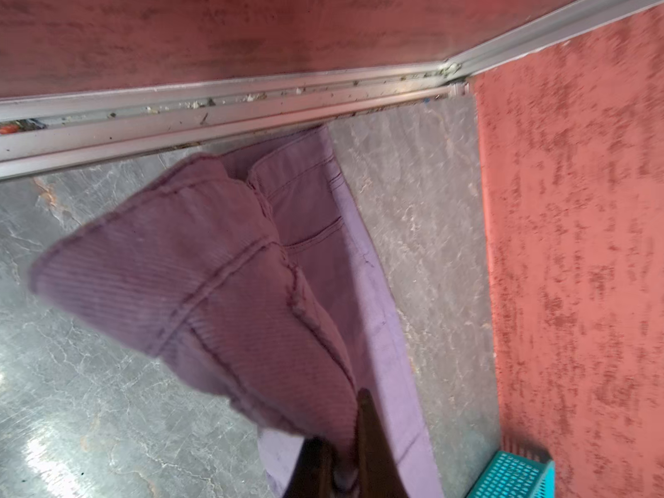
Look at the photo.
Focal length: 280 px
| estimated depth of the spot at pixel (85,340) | 22 cm |
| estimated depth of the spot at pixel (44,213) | 20 cm |
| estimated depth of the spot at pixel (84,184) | 20 cm |
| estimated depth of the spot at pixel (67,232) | 20 cm |
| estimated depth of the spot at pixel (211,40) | 20 cm |
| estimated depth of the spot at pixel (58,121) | 23 cm |
